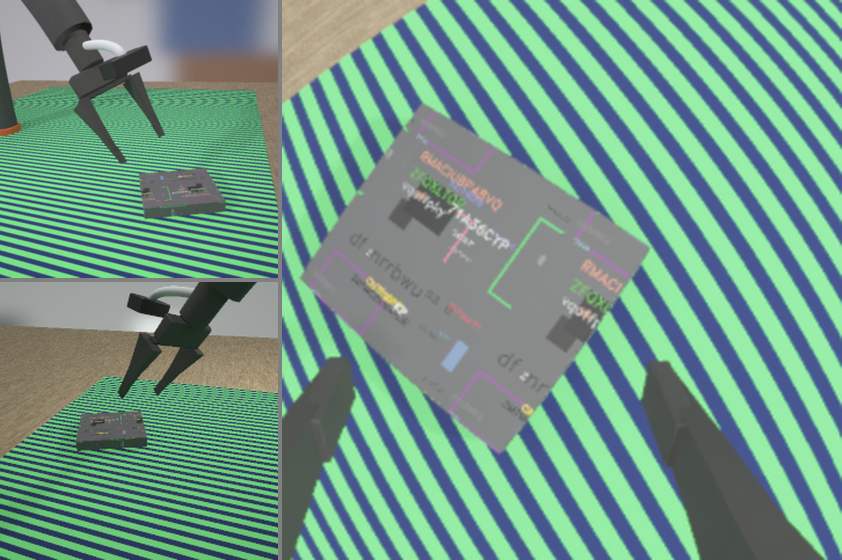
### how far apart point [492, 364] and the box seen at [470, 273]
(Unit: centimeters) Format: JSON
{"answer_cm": 4.1}

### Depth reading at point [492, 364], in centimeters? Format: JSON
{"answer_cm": 20.8}

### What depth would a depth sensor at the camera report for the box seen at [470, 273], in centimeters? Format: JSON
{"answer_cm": 21.4}

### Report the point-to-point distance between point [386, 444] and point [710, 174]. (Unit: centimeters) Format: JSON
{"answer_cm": 21.2}

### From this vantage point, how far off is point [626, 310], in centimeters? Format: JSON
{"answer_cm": 22.6}

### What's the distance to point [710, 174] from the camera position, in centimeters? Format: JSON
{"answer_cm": 22.9}

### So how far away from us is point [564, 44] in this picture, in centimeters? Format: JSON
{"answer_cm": 24.5}

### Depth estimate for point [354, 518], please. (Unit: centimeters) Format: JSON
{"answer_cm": 22.8}

